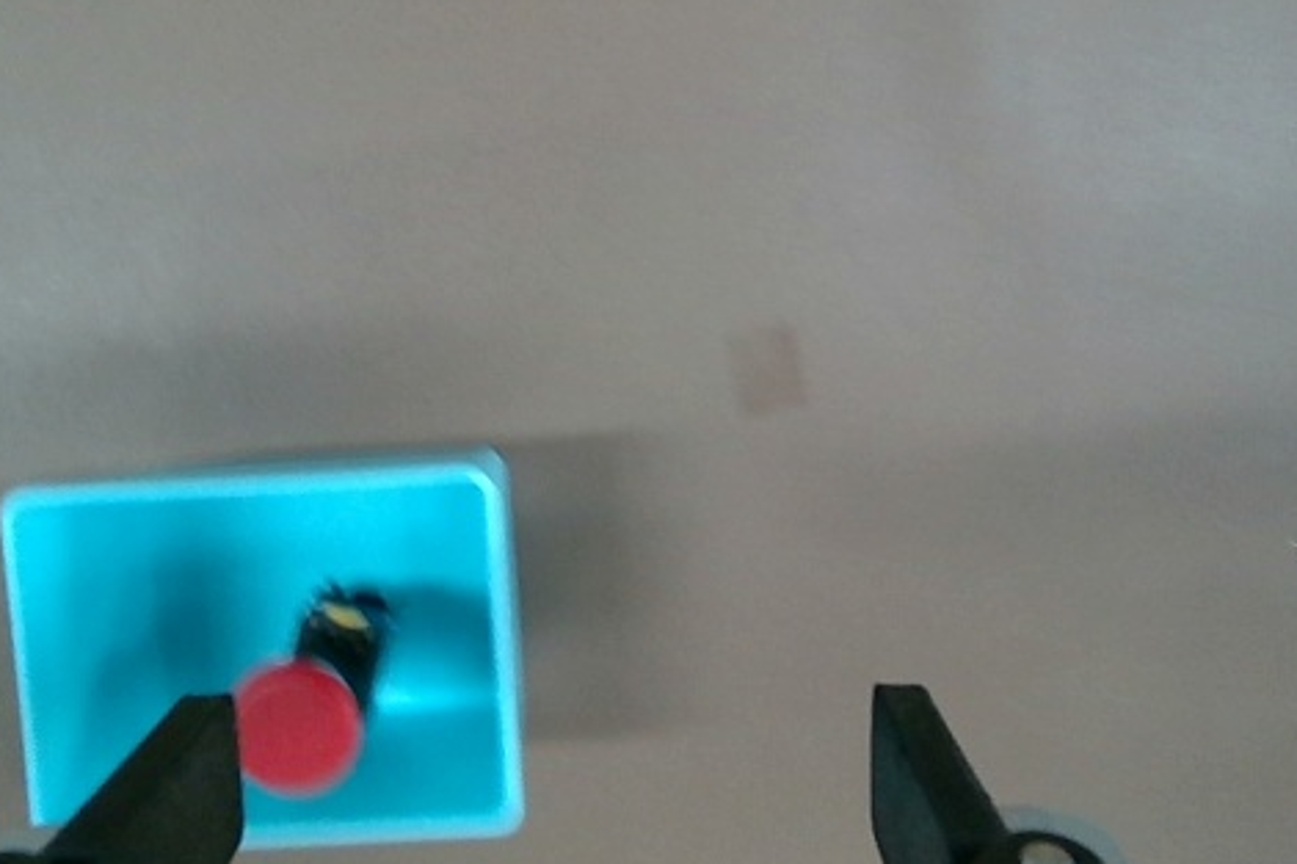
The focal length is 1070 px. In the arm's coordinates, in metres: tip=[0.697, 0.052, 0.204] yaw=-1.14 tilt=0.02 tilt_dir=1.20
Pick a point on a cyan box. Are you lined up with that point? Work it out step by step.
Cyan box: at (56, 550)
Where the gripper would land: (611, 447)
Offset right in the picture ≈ -0.166 m
Offset up in the picture ≈ -0.017 m
Picture right, in the arm's axes = (cos(yaw), sin(yaw)) = (cos(-1.14), sin(-1.14)) = (0.418, -0.909)
Picture up, in the arm's axes = (-sin(yaw), cos(yaw)) = (0.909, 0.418)
Move = offset right × picture right + offset up × picture up = -0.166 × (0.418, -0.909) + (-0.017) × (0.909, 0.418) = (-0.085, 0.144) m
New position = tip + move = (0.697, 0.052) + (-0.085, 0.144) = (0.612, 0.196) m
Distance to move = √((-0.085)² + 0.144²) = 0.167 m
Lined up (within 0.02 m)? 0.167 ≥ 0.02, so no
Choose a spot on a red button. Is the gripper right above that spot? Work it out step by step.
Red button: at (304, 721)
Where the gripper would land: (611, 447)
Offset right in the picture ≈ -0.083 m
Offset up in the picture ≈ -0.059 m
Picture right, in the arm's axes = (cos(yaw), sin(yaw)) = (cos(-1.14), sin(-1.14)) = (0.418, -0.909)
Picture up, in the arm's axes = (-sin(yaw), cos(yaw)) = (0.909, 0.418)
Move = offset right × picture right + offset up × picture up = -0.083 × (0.418, -0.909) + (-0.059) × (0.909, 0.418) = (-0.088, 0.051) m
New position = tip + move = (0.697, 0.052) + (-0.088, 0.051) = (0.609, 0.103) m
Distance to move = √((-0.088)² + 0.051²) = 0.102 m
Lined up (within 0.02 m)? 0.102 ≥ 0.02, so no
